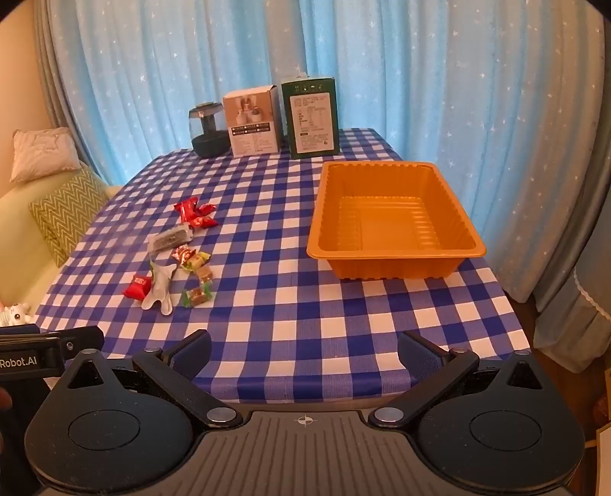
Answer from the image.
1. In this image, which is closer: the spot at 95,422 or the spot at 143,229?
spot at 95,422
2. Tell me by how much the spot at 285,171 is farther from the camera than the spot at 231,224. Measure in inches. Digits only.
5.4
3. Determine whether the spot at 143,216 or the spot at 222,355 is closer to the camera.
spot at 222,355
